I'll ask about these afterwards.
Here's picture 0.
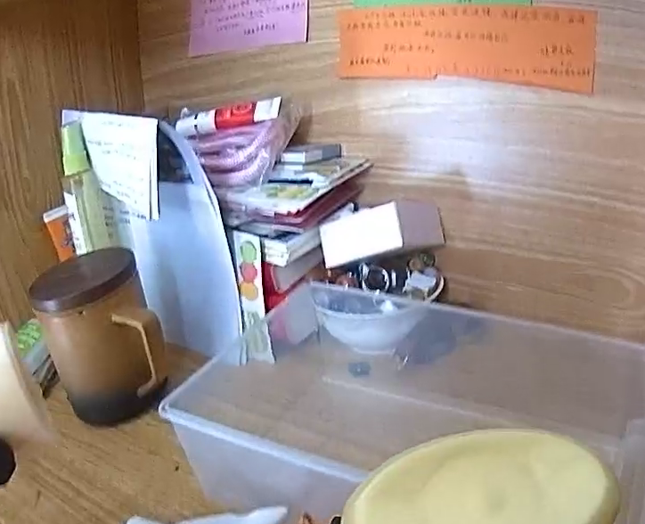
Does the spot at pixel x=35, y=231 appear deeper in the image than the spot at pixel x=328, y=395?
Yes
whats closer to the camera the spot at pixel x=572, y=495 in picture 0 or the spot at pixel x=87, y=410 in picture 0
The spot at pixel x=572, y=495 in picture 0
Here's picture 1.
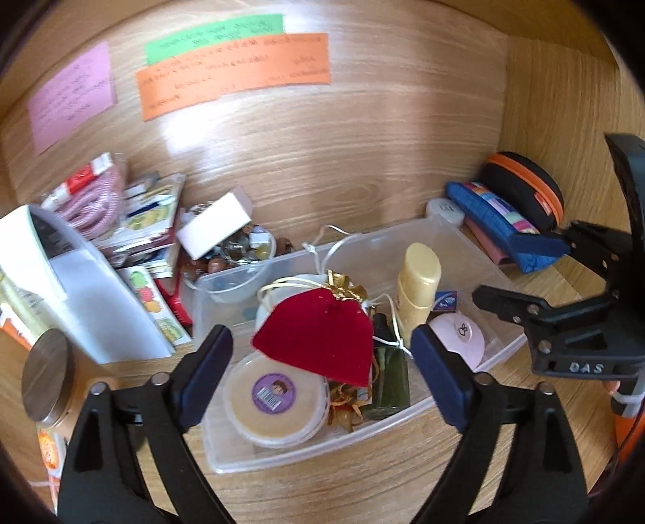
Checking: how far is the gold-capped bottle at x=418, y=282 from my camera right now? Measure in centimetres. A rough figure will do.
Roughly 15cm
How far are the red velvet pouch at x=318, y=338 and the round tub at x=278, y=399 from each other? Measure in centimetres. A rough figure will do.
Roughly 5cm
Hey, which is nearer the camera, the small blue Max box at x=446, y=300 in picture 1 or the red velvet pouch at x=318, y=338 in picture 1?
The red velvet pouch
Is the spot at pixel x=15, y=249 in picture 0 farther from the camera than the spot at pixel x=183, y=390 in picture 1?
Yes
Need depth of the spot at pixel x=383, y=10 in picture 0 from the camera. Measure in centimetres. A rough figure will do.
Roughly 41cm
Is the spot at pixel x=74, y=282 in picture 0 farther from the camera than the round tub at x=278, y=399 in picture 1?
Yes
